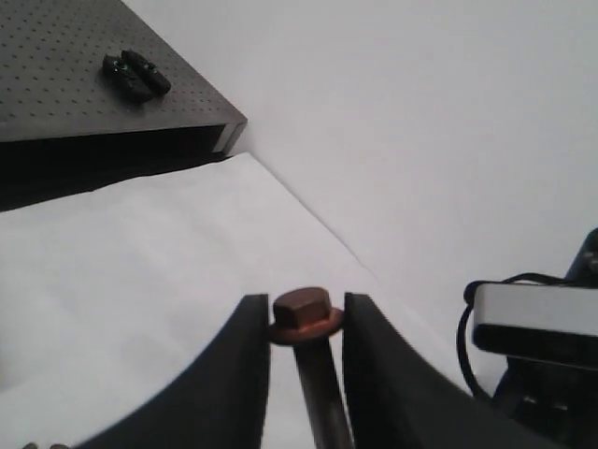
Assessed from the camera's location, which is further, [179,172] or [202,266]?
[179,172]

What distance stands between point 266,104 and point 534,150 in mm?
464

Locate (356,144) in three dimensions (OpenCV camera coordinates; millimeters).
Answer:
(98, -104, 797)

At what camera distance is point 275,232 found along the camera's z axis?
76.4cm

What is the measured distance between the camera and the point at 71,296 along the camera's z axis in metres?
0.47

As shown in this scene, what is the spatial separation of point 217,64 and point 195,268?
1.559 feet

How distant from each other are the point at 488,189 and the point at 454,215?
2.59 inches

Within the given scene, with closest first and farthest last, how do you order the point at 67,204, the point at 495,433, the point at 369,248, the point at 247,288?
the point at 495,433 < the point at 67,204 < the point at 247,288 < the point at 369,248

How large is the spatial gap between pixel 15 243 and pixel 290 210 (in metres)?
0.46

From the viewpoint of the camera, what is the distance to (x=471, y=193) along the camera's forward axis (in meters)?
0.72

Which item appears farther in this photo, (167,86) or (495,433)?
(167,86)

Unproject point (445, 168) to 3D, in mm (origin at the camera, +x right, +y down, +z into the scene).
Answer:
(229, -56, 729)

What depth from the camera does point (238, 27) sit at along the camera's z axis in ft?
2.84

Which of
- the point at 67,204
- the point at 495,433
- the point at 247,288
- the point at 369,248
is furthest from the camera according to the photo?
the point at 369,248

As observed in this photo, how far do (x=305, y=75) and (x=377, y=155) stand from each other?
0.639ft

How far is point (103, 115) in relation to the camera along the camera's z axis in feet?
2.08

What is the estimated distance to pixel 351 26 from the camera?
29.84 inches

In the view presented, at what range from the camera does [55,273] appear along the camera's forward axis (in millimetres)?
483

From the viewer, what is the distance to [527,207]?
681 mm

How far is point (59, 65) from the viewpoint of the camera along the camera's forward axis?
26.03 inches

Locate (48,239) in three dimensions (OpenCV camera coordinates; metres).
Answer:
(-0.274, 0.038, 0.508)

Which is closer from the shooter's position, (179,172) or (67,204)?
(67,204)

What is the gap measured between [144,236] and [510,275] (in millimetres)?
540
